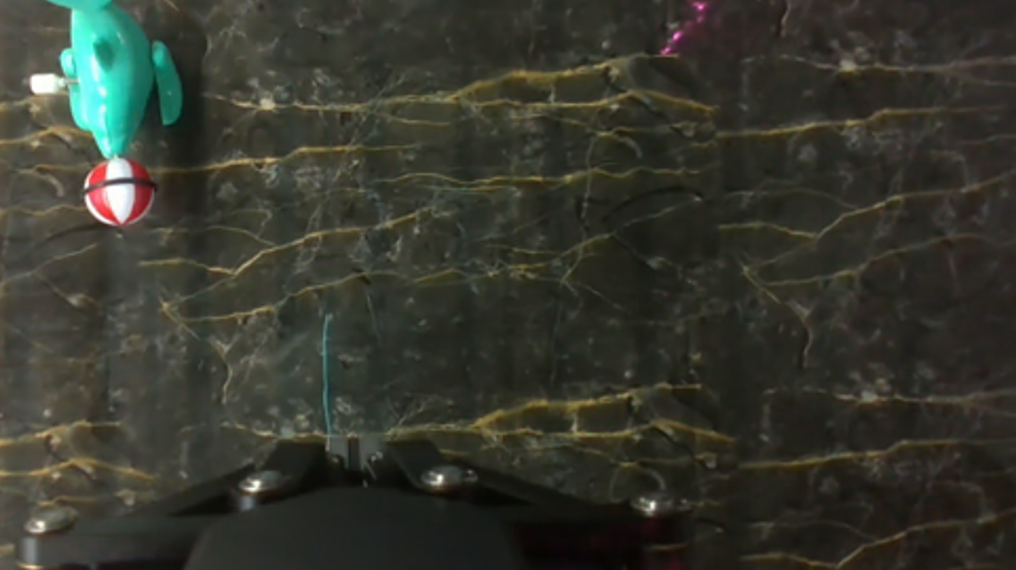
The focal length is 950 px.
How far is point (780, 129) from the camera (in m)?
0.428
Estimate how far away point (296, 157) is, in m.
0.428
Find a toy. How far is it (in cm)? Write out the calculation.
Location: (119, 66)
Opposite edges: (71, 107), (170, 59)
Span in the image = sqrt((170 - 71)^2 + (107 - 59)^2) = 110 px
True span ≈ 4.8 cm
Distance = focal length * true span / span in the image = 950 * 4.8 / 110 = 41.5 cm
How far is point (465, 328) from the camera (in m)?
0.428
